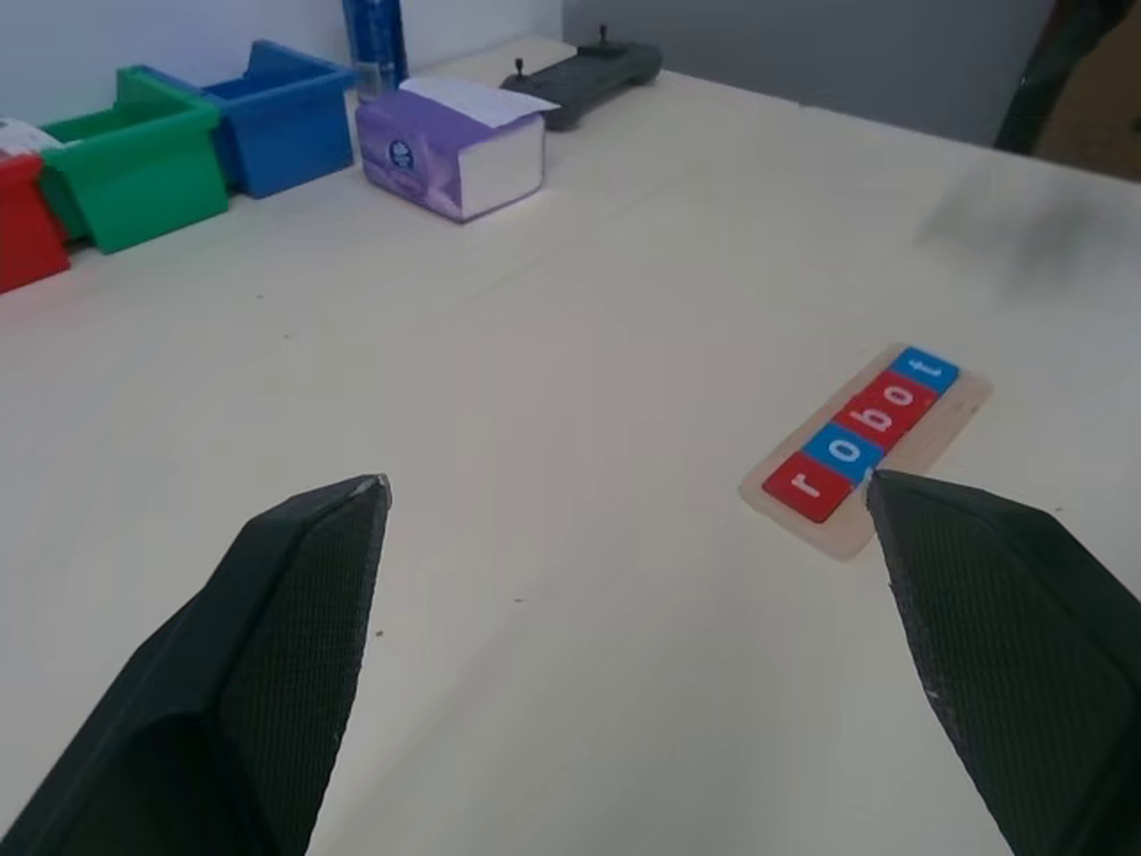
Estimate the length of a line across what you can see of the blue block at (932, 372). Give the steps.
Real span ≈ 3.6 cm
Edge pixels: (899, 355), (953, 383)
Apparent span = √((953 − 899)² + (383 − 355)²) = 61 px
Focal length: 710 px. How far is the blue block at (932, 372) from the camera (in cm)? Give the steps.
Depth = focal length × real span ÷ apparent span = 710 × 3.6 ÷ 61 = 41.9 cm
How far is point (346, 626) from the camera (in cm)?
8.5
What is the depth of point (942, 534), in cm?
8.5
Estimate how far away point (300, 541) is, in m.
0.075
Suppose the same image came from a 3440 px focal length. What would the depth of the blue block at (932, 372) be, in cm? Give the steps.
Depth = focal length × real span ÷ apparent span = 3440 × 3.6 ÷ 61 = 203.0 cm
